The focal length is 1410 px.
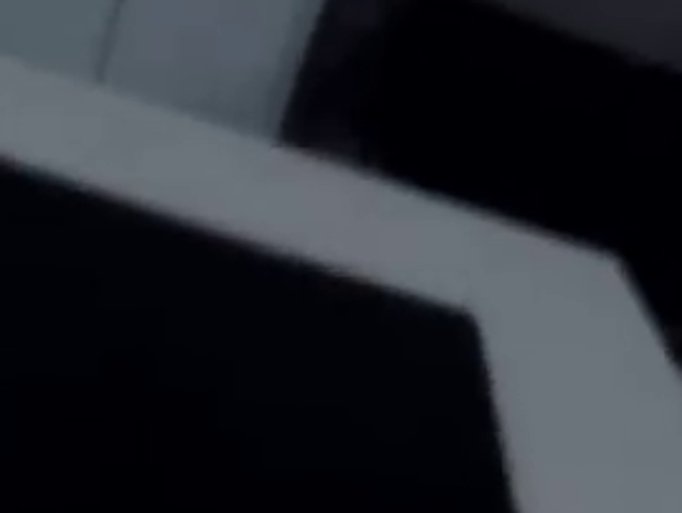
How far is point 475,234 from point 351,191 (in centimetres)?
10.7

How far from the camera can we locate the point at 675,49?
151.30 inches

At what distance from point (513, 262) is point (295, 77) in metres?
2.462

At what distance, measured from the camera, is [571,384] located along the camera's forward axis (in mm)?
917

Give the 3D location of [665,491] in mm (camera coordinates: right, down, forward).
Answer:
(193, 140, 812)

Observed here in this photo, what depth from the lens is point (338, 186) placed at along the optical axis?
1.116m

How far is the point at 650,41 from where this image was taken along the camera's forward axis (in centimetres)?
383.0

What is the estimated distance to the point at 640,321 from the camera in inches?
43.07

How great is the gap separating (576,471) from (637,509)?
4.3 centimetres

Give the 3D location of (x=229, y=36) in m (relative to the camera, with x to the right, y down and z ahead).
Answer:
(-0.272, -0.533, 3.387)

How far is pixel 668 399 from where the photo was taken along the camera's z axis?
0.954m

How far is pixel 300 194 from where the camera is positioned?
1.064 meters

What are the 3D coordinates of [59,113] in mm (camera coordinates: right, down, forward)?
(-212, -108, 1040)

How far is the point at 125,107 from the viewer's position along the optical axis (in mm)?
1109

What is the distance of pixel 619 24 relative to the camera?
3803 millimetres
